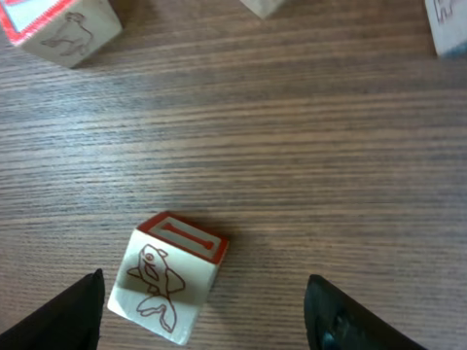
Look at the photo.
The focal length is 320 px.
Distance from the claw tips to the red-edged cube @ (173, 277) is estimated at 1 cm.
